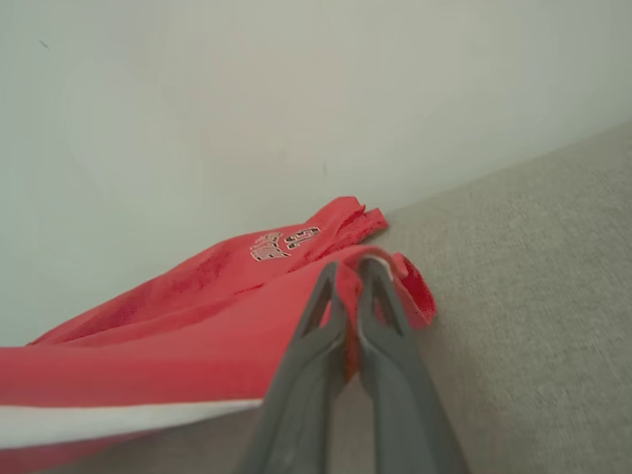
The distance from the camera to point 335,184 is 0.490m.
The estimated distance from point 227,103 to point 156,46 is 0.084m.
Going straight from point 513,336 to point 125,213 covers 0.522m.
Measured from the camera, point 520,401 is 0.147m away.
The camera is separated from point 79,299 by 0.678m.
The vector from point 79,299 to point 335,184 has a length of 0.455m.
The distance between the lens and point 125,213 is 0.571m.
